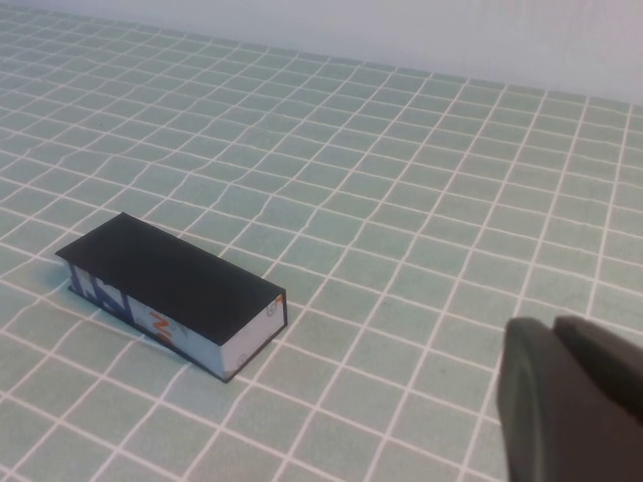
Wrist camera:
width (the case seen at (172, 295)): 7.6 centimeters.
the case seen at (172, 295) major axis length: 17.3 centimeters.
